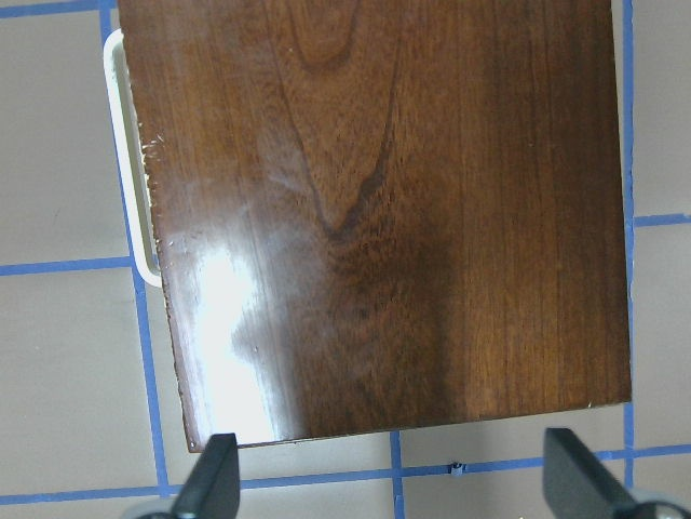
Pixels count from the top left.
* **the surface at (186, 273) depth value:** 25.0 centimetres
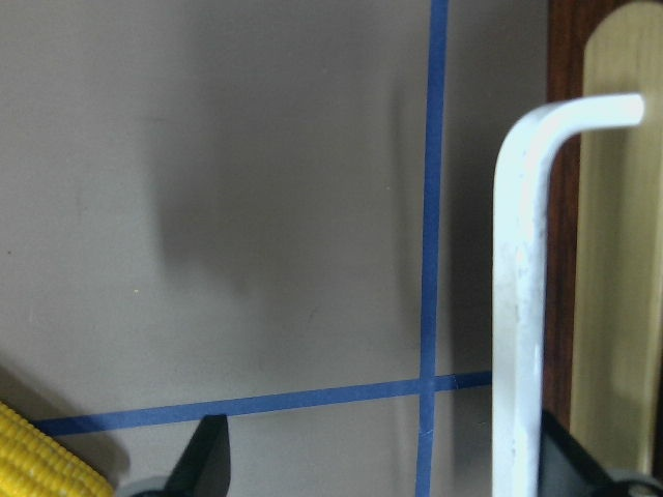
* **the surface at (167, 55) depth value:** 22.9 centimetres
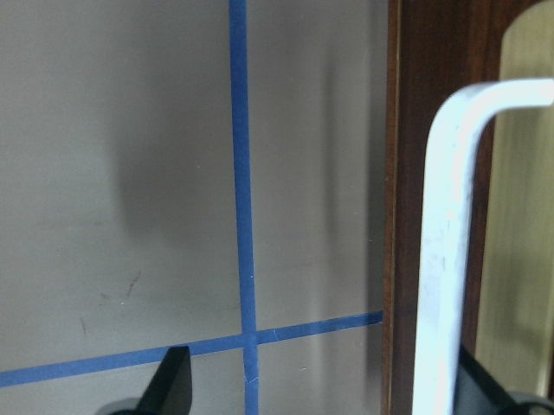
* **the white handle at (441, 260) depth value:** 12.9 centimetres
